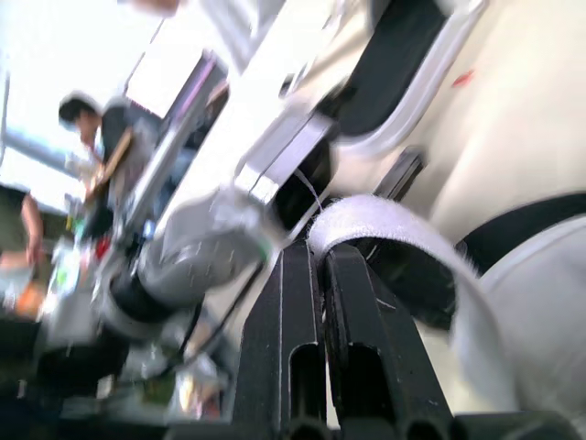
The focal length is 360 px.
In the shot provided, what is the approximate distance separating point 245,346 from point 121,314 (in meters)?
0.23

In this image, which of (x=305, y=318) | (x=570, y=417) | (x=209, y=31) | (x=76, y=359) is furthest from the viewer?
(x=209, y=31)

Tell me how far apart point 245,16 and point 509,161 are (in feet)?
3.19

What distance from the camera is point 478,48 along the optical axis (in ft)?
0.80

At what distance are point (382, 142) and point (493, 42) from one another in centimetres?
9.6

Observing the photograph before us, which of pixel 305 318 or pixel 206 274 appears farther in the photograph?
pixel 206 274

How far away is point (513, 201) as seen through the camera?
17.7 centimetres

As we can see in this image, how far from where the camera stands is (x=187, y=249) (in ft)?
0.69

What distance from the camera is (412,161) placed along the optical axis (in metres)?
0.21

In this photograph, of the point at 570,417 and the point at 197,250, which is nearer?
the point at 570,417

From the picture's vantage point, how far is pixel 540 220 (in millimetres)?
160

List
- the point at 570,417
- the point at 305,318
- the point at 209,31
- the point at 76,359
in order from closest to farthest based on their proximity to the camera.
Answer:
1. the point at 305,318
2. the point at 570,417
3. the point at 76,359
4. the point at 209,31

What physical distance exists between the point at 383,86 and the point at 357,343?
259 mm

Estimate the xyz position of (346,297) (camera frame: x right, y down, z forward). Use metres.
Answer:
(0.010, 0.014, 0.069)

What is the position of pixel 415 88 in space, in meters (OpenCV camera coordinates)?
(0.088, -0.099, 0.261)

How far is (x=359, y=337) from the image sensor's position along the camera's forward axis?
0.06 meters

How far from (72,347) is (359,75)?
1.078 ft

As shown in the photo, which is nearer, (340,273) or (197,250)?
(340,273)

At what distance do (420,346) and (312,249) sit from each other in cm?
3.5

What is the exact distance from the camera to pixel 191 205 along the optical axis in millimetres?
224

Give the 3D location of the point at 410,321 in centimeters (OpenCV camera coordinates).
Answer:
(2.1, 1.8, 6.6)

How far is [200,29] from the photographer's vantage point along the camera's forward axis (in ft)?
3.28

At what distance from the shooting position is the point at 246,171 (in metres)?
0.15
